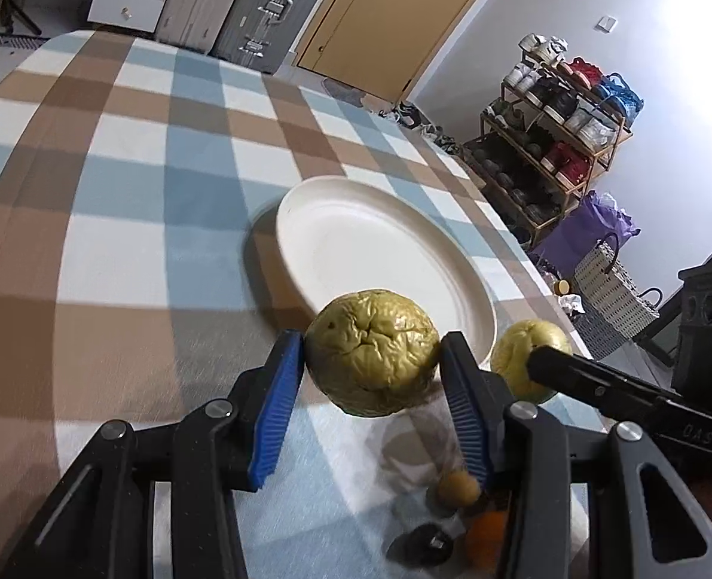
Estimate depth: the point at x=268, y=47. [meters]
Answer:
1.406 m.
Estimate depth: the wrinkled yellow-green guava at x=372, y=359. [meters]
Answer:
0.110 m.
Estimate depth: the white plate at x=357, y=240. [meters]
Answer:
0.308 m.
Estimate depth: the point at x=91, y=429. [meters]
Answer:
0.123 m.
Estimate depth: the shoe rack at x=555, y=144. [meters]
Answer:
1.432 m.
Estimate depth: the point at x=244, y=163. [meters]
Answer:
0.304 m.
